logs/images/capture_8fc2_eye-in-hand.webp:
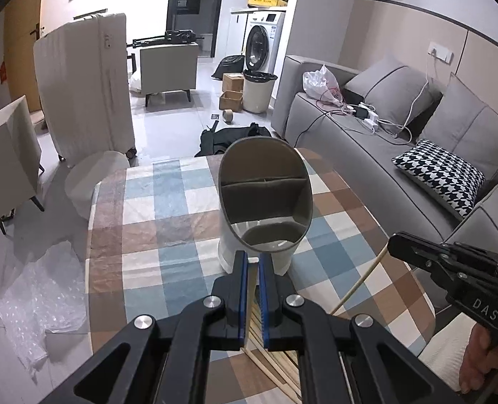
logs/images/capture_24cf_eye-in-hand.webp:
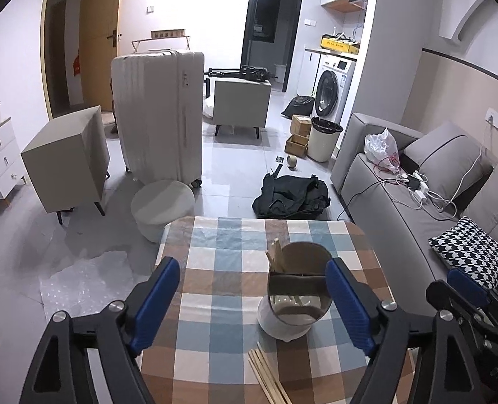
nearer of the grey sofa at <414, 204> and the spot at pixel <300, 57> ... the grey sofa at <414, 204>
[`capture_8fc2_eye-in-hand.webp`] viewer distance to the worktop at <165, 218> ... 37.7 centimeters
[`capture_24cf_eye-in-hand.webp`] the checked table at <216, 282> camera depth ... 45.6 centimeters
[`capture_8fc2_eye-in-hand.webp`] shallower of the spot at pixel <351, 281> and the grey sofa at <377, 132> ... the spot at pixel <351, 281>
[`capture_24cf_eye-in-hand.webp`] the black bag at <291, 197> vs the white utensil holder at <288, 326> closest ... the white utensil holder
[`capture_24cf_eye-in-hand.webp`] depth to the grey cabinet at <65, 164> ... 70.9 centimeters
